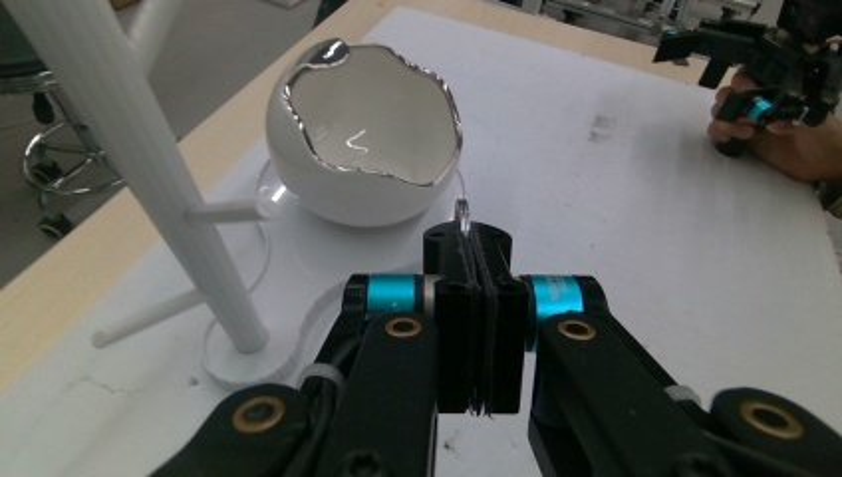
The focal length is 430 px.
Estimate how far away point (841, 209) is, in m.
0.391
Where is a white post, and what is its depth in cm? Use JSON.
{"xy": [72, 26], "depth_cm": 10.5}
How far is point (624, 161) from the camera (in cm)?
41.5
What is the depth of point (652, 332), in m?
0.304
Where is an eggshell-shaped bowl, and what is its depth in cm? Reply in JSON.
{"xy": [364, 128], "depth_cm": 33.4}
